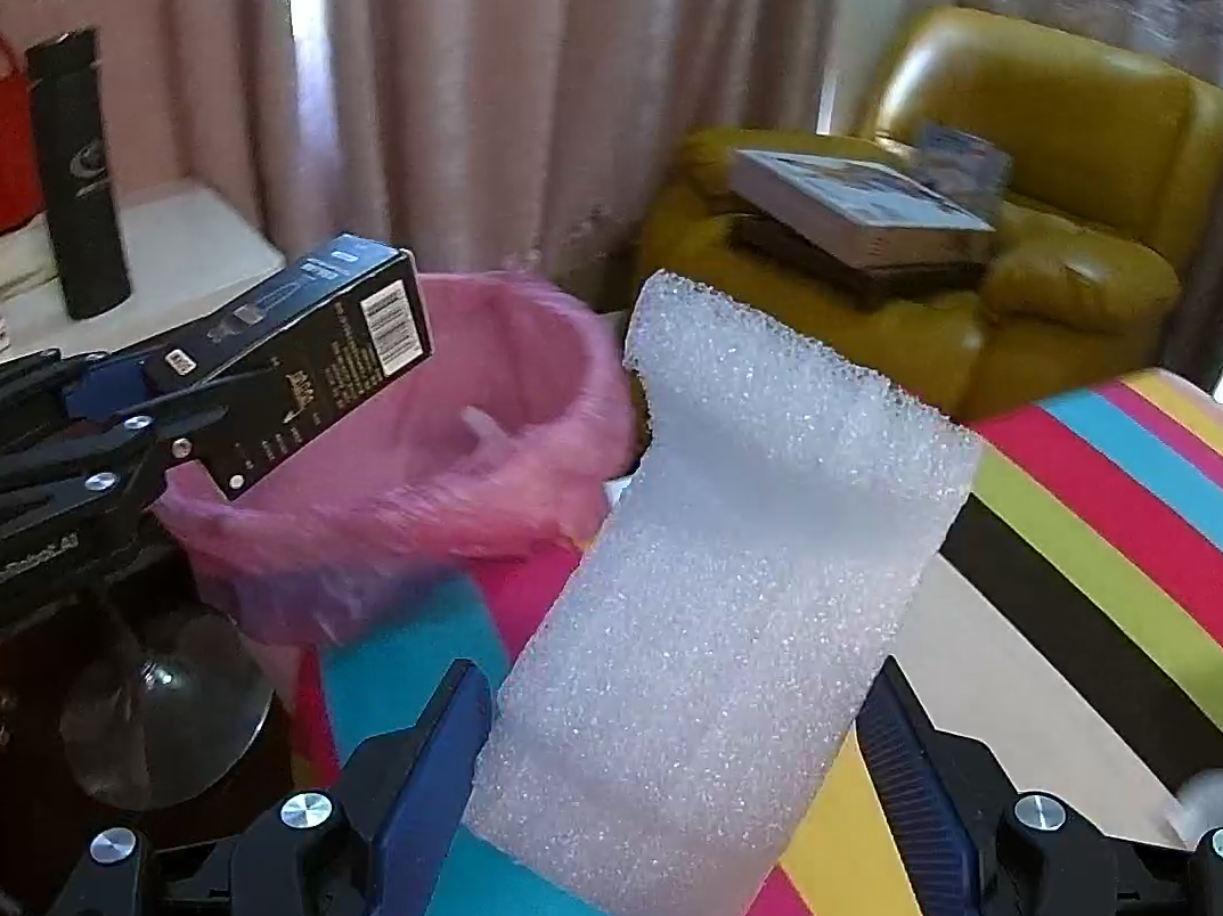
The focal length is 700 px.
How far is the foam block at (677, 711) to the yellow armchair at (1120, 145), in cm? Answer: Approximately 149.2 cm
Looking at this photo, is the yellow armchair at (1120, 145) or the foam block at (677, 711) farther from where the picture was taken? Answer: The yellow armchair
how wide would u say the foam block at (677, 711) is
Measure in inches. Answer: Approximately 2.1 in
